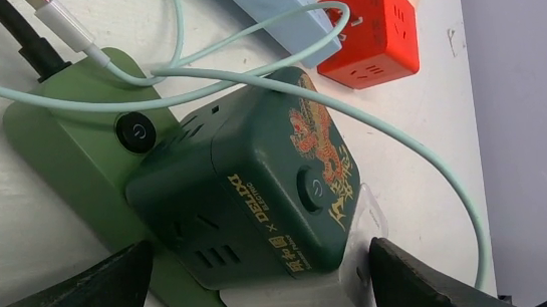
> The arm sets a ruler down so it separates the red cube socket from the dark green cube adapter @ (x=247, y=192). Which side of the ruler is the red cube socket on in the image, right or left?
Right
> If the gripper drifted off the dark green cube adapter and ended up over the green power strip, which way did it drift, right or left?
Left
> To get the red cube socket sliding away from the green power strip, which side of it do I hit, right or left, camera view?
Left
> If a depth map placed the green power strip at the distance where the red cube socket really is, would the mapped distance for the green power strip be too high or too low?
Too high
> Rebuilding this photo as paper cutout layers, should the red cube socket be placed behind the dark green cube adapter?
Yes
